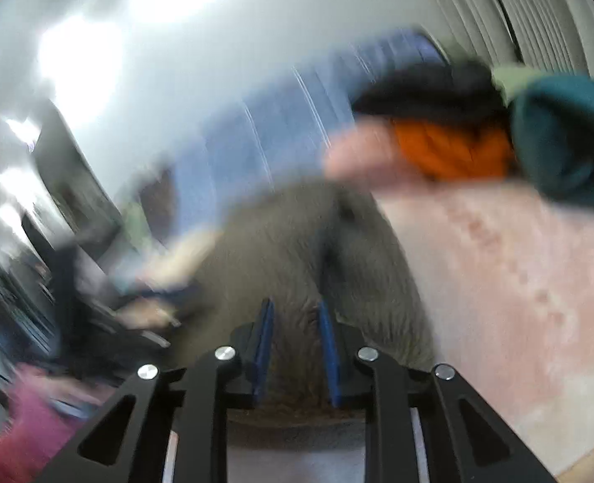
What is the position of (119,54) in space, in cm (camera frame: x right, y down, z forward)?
(-122.3, -128.6, 106.9)

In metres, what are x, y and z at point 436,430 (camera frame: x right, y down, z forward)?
(0.042, 0.056, 0.052)

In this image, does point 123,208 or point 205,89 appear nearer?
point 205,89

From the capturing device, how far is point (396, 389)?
2.49 inches

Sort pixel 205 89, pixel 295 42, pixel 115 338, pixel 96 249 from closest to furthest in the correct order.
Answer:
pixel 115 338, pixel 295 42, pixel 205 89, pixel 96 249

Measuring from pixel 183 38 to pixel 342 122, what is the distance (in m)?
1.099

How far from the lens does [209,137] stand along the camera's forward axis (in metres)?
1.197

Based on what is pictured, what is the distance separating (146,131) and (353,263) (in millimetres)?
1740

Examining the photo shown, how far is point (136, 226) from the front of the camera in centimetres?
149.2

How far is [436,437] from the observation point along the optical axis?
0.166 ft

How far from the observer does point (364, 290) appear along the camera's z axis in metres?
0.186

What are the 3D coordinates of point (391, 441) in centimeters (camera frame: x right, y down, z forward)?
(2.3, 4.9, 4.5)

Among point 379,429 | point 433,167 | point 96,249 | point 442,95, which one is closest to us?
point 379,429

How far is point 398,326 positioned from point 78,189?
4483 millimetres

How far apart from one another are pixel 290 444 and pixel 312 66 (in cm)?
127.7

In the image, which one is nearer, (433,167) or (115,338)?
(115,338)

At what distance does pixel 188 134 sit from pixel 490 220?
4.831 ft

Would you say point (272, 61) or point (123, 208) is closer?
point (272, 61)

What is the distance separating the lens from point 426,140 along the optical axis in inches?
12.86

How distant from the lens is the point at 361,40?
3.001ft

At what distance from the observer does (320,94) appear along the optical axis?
0.986 metres

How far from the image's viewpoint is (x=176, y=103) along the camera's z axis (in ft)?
4.134

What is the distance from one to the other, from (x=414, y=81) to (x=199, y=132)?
4.026 feet
